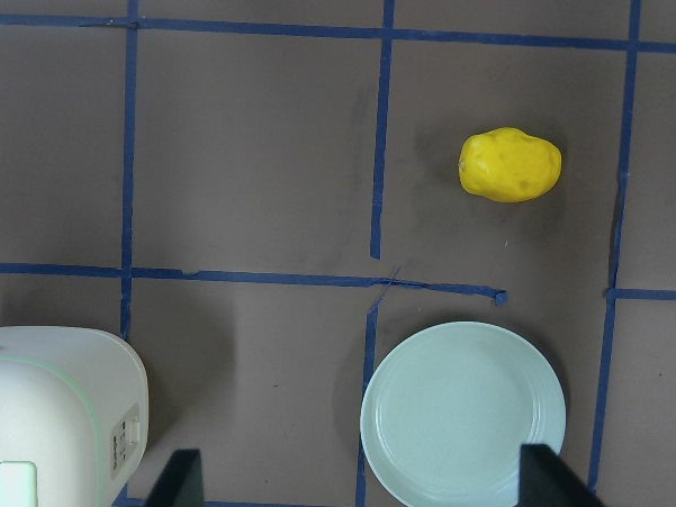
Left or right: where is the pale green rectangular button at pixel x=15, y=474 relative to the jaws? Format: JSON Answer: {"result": "left"}
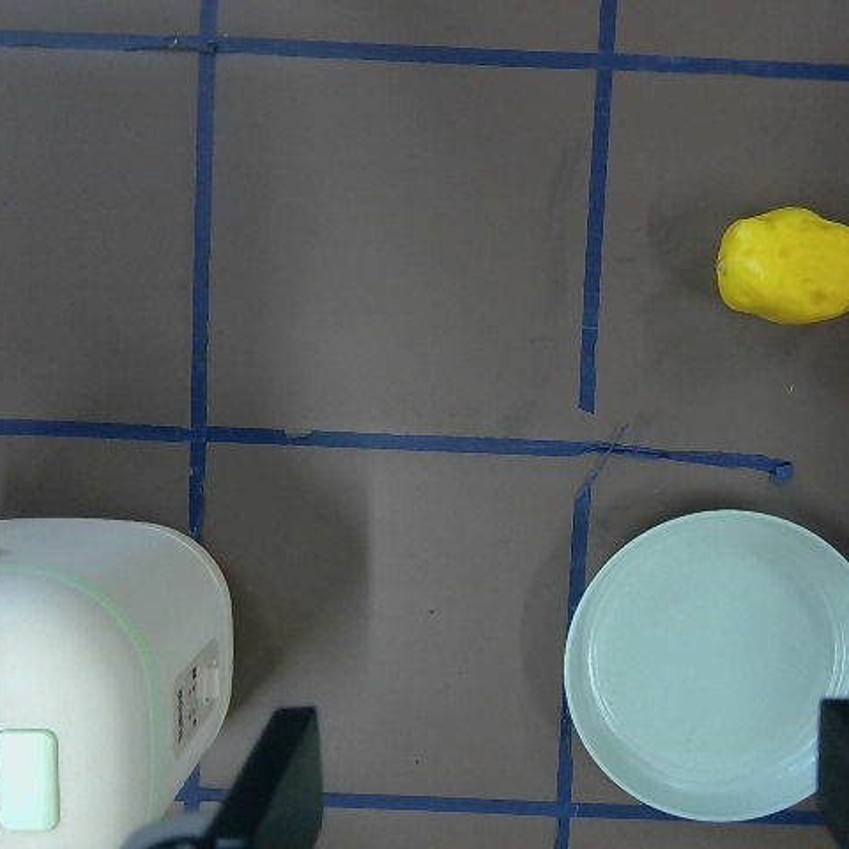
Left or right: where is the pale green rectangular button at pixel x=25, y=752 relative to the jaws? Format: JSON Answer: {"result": "left"}
